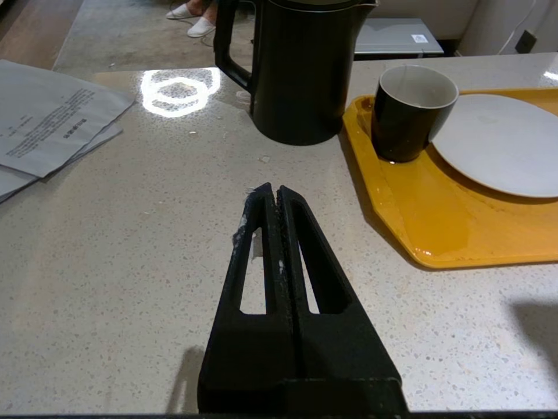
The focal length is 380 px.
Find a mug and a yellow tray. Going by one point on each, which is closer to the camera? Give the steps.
Mug: pixel (416, 92), depth ≈ 49.1 cm
Yellow tray: pixel (462, 224), depth ≈ 44.2 cm
Compare the depths: 44.2 < 49.1
Answer: yellow tray
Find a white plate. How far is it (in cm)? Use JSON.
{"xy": [504, 141], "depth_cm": 51.9}
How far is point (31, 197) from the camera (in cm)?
47.3
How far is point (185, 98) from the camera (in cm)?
60.9
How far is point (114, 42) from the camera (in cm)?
248.0
